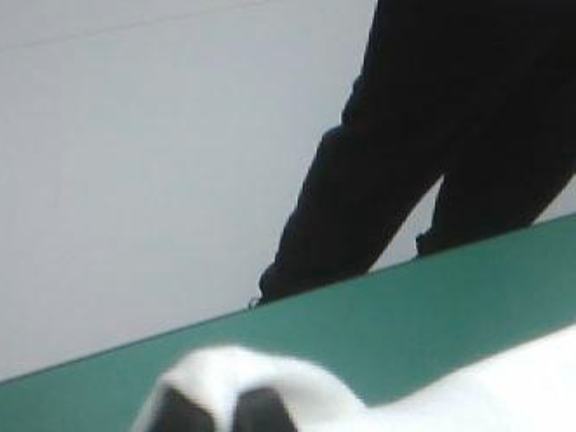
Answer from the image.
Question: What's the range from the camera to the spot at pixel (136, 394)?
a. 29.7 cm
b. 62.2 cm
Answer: b.

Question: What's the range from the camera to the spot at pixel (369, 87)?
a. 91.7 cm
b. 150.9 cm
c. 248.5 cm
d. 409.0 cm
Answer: a.

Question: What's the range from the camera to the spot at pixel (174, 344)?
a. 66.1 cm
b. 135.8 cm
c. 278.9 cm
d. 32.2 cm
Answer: a.

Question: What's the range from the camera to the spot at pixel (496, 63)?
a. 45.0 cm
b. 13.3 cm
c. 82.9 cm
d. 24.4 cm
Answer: c.

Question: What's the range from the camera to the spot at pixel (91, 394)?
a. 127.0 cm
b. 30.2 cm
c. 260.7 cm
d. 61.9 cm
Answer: d.

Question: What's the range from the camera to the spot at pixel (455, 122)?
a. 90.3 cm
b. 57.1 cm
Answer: a.

